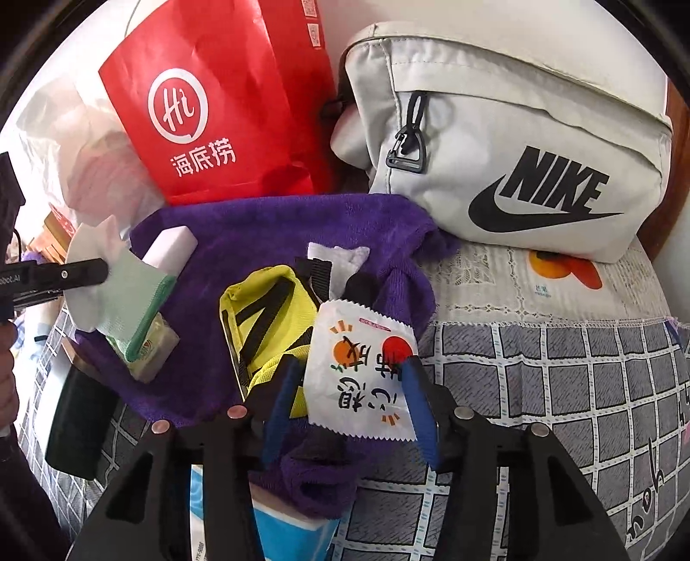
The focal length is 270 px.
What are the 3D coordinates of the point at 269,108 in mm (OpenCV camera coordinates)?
(-65, -147, 167)

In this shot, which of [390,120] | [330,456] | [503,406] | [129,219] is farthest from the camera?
[129,219]

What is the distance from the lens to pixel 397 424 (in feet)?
0.337

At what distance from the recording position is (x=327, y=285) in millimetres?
156

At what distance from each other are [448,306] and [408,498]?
0.420 feet

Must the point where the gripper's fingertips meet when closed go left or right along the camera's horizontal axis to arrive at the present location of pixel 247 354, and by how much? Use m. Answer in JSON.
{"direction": "left", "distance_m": 0.065}

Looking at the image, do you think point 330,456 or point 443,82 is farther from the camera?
point 443,82

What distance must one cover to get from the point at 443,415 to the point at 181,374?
0.619 feet

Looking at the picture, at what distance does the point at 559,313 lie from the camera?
0.512ft

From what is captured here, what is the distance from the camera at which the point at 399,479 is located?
0.117m

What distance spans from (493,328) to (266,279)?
0.513 ft

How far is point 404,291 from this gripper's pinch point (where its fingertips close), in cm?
5.3

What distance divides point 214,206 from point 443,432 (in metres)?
0.287

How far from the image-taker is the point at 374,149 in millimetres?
194

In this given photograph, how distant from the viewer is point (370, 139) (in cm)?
18.9

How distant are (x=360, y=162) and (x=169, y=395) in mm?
248

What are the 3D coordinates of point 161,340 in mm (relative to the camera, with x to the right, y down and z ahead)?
(-150, 37, 170)

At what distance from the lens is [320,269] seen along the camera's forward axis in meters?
0.161

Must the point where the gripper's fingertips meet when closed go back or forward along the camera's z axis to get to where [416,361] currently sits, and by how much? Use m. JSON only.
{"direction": "back", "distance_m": 0.022}

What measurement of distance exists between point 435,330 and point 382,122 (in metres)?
0.162

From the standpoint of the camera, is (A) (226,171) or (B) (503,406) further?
(A) (226,171)

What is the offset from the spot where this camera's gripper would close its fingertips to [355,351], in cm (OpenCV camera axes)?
(0.1, -1.1, -1.5)

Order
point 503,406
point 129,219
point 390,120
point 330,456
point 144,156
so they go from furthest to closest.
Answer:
point 129,219 → point 144,156 → point 390,120 → point 503,406 → point 330,456

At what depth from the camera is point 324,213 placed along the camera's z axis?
219 millimetres

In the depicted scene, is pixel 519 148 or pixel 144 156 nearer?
pixel 519 148

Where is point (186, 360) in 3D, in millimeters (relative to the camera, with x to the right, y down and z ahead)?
(-130, 53, 176)

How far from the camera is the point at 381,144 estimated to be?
191 mm
